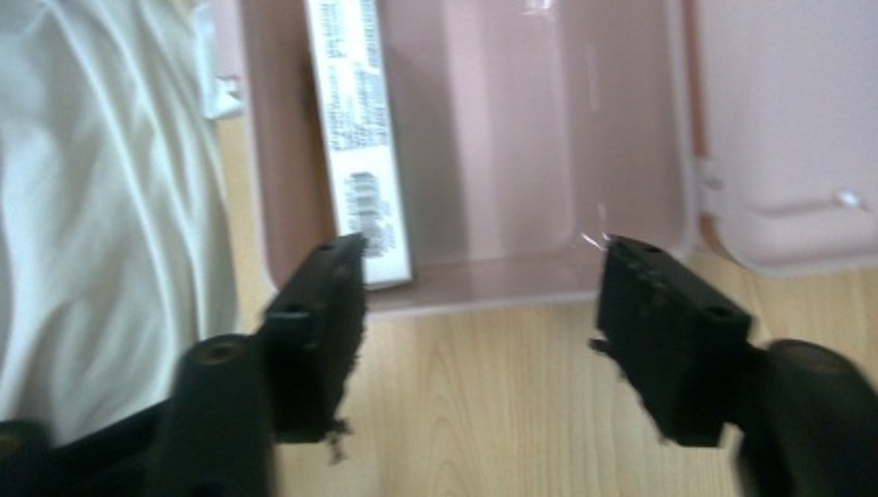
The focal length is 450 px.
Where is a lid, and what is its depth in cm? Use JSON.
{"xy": [787, 125], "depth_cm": 21.7}
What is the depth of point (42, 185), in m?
0.243
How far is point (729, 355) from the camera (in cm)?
7.0
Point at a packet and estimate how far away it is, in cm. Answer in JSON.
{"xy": [357, 133], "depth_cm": 19.7}
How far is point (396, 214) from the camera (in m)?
0.200
